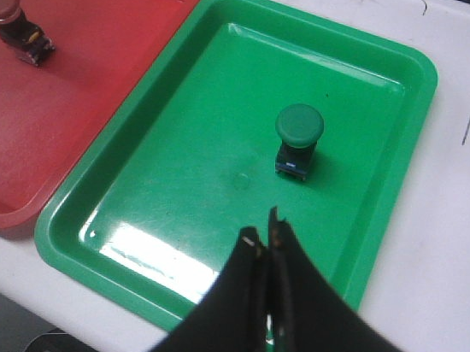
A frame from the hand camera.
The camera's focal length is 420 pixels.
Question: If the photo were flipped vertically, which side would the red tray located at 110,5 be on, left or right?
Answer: left

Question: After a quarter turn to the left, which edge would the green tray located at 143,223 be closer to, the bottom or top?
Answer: bottom

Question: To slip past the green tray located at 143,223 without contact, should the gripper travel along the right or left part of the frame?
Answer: right

